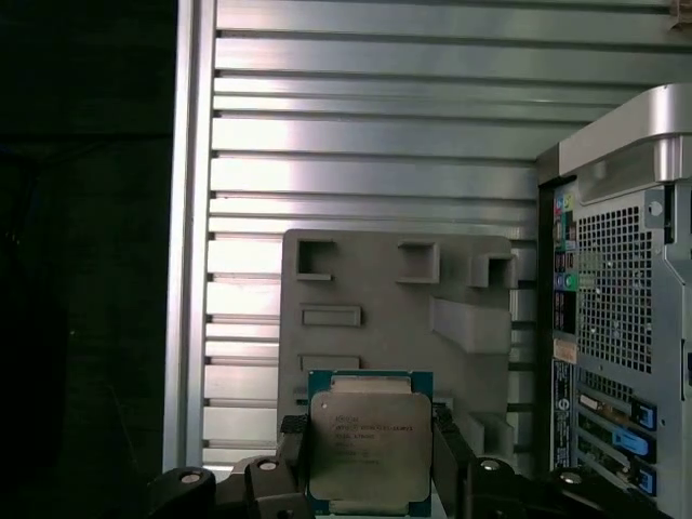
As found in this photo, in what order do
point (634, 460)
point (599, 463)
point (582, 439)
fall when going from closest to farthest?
1. point (634, 460)
2. point (599, 463)
3. point (582, 439)

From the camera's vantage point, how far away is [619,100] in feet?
1.39

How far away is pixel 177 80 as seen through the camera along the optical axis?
16.38 inches

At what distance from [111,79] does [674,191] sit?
142.4cm

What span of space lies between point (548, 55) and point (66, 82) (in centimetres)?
135.9

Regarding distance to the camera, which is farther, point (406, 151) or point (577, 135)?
point (406, 151)

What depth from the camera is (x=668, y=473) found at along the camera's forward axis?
25.6 centimetres

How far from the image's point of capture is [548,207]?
15.77 inches

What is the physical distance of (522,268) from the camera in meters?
0.42

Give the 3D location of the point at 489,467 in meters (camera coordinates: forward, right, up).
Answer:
(0.110, 0.038, -0.053)

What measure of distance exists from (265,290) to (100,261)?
3.465 feet

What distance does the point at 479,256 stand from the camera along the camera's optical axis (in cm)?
38.5

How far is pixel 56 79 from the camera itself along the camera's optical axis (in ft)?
4.12

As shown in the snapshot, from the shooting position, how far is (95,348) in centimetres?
124.7

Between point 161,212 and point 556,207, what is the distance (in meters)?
1.14

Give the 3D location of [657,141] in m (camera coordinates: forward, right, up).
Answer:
(0.260, 0.193, 0.076)

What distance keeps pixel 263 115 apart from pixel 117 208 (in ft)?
3.35

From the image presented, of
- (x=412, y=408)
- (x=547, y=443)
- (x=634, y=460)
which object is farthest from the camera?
(x=547, y=443)

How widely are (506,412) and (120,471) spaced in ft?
4.09

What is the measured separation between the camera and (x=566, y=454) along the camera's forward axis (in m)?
0.38

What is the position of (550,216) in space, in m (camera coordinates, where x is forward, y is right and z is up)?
(0.399, 0.193, 0.044)

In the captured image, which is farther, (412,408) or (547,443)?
(547,443)

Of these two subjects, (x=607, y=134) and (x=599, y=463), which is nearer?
(x=607, y=134)
